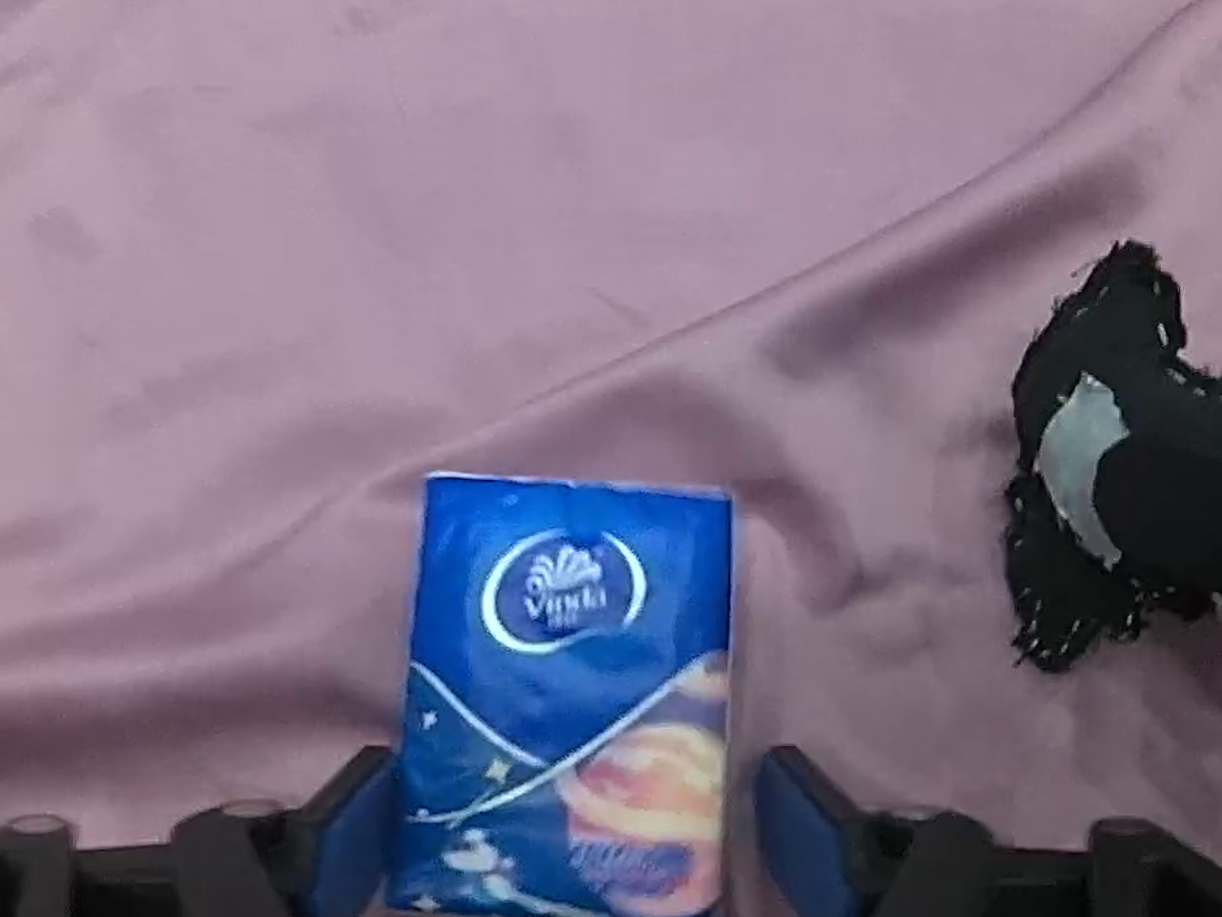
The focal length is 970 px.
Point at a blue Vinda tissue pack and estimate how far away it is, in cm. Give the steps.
Pixel: (565, 728)
Edge pixels: (407, 692), (726, 715)
Apparent size = sqrt((726 - 407)**2 + (715 - 692)**2) = 320 px
True size ~ 5.0 cm
Distance = focal length * true size / apparent size = 970 * 5.0 / 320 = 15.2 cm
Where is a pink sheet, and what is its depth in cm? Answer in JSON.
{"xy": [390, 75], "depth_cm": 19.9}
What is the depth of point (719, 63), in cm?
19.5
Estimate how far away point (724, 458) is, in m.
0.172
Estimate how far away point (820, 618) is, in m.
0.167
